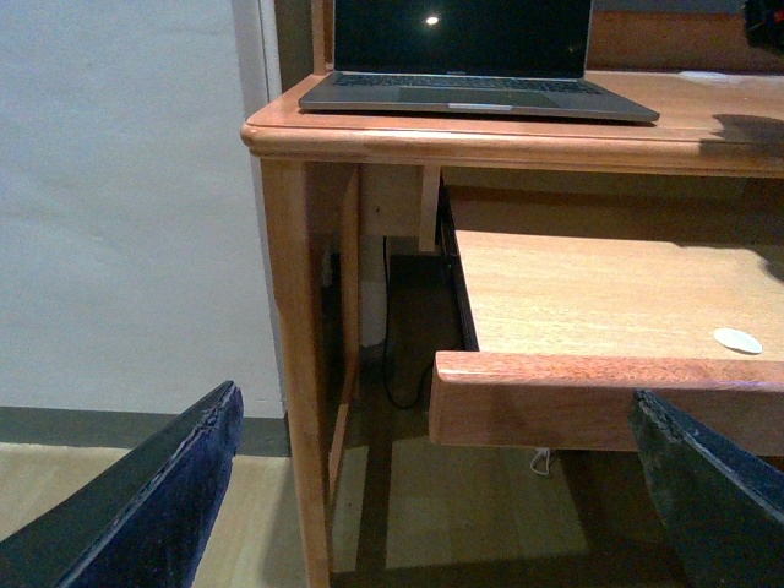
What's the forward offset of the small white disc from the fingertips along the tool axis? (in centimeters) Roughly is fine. around 16 cm
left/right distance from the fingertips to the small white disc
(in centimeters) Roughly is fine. right by 19 cm
